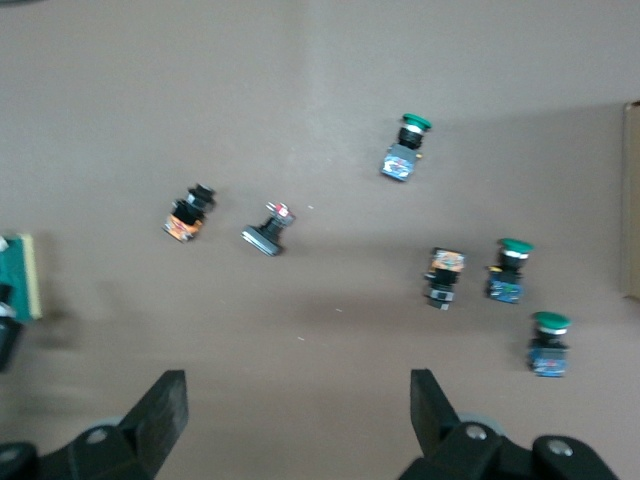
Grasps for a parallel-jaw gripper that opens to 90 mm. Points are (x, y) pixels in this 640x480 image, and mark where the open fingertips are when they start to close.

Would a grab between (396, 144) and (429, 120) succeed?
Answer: No

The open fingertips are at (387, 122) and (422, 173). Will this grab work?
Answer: Yes

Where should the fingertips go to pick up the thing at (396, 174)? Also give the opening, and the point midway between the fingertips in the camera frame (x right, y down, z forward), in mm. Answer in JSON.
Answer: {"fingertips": [[384, 140], [427, 158]], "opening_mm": 60, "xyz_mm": [106, -118, 496]}

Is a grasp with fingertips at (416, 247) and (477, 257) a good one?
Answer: Yes

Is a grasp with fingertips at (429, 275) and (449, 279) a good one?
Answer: No

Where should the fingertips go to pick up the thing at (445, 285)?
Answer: [[417, 273], [460, 283]]

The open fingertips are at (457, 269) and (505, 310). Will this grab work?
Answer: No

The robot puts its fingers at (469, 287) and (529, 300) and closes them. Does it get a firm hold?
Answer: Yes

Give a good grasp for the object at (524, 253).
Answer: [[490, 257], [524, 272]]

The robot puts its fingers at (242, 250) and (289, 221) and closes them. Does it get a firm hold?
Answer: No

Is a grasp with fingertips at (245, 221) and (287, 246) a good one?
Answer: Yes

